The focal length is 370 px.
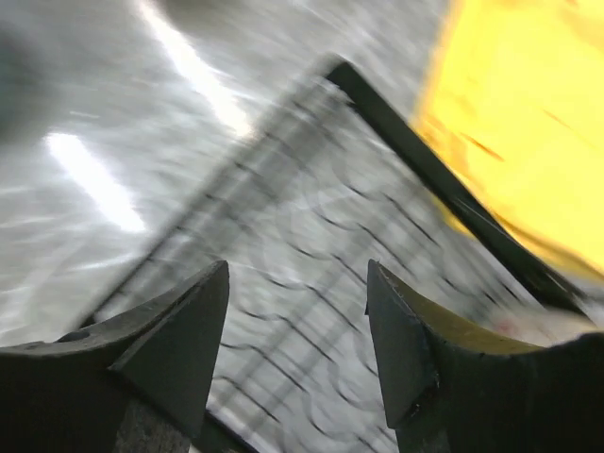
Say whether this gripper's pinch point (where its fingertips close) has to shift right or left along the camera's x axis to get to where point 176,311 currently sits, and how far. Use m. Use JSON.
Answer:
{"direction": "left", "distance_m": 0.028}

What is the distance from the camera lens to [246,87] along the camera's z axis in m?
0.332

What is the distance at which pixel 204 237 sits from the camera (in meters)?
0.332

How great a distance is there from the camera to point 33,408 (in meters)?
0.050

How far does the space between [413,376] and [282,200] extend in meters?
0.269

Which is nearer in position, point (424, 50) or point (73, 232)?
point (73, 232)

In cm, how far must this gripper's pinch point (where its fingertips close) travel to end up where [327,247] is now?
17.8

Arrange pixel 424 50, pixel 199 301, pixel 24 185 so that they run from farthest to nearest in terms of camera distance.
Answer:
1. pixel 424 50
2. pixel 24 185
3. pixel 199 301

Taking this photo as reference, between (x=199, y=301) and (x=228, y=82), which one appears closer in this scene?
(x=199, y=301)

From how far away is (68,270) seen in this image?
31.8cm

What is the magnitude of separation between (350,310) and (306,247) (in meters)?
0.068

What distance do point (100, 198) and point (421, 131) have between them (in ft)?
0.951

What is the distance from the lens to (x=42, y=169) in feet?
1.025

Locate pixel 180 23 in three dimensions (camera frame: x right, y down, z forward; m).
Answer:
(-0.113, -0.177, 0.322)

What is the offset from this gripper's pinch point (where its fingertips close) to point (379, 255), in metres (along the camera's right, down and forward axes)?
(0.068, 0.009, 0.182)

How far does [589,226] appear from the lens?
34.4cm

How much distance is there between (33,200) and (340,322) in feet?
0.931

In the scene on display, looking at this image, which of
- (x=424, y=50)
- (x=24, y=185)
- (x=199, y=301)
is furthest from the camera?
(x=424, y=50)

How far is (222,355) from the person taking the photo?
0.316 meters

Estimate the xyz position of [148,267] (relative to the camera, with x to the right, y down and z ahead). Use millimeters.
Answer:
(-142, 38, 326)

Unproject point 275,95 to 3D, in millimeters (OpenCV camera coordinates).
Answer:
(-31, -117, 335)

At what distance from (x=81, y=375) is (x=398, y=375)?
0.072 meters

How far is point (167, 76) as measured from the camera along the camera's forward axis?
322mm

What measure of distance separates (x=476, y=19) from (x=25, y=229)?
438 mm

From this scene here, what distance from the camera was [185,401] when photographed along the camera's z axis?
98mm

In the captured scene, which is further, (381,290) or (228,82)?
(228,82)

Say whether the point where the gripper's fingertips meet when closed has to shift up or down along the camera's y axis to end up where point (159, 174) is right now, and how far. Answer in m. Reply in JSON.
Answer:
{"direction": "up", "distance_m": 0.063}
